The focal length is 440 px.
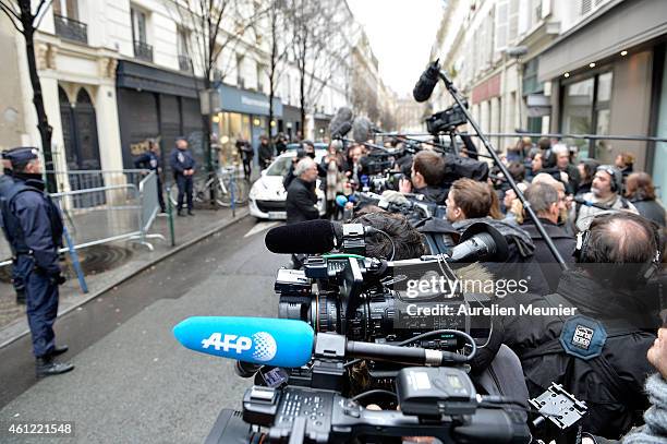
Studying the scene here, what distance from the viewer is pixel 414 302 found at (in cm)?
134

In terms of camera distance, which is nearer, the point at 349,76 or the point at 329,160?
the point at 329,160

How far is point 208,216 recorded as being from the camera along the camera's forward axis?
11.9 metres

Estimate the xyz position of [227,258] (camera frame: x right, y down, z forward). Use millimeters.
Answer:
(-1933, 654, 8094)

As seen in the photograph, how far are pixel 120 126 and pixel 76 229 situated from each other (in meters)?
7.72

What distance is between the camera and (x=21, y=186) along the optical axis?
4.09 m

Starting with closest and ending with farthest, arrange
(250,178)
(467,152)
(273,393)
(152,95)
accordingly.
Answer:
(273,393)
(467,152)
(152,95)
(250,178)

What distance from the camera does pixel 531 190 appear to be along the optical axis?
3.28m

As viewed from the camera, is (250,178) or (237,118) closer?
(250,178)

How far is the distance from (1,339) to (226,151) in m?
18.5

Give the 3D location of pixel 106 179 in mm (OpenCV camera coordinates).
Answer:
(-5344, -1000, 10461)

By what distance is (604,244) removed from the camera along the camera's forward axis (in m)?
1.75

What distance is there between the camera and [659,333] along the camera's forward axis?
1340mm

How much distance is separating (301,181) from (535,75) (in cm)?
1437

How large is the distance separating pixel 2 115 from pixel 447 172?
397 inches

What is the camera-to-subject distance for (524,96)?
18906 millimetres

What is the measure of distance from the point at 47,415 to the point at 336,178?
20.8ft

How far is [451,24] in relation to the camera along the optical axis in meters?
51.8

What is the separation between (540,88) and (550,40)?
2.42 meters

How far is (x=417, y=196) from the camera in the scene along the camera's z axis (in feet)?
12.9

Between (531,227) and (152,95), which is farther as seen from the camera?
(152,95)

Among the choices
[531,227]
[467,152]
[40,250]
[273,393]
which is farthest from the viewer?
[467,152]

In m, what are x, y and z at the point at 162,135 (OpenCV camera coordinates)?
(-6.39, -3.22, 16.66)
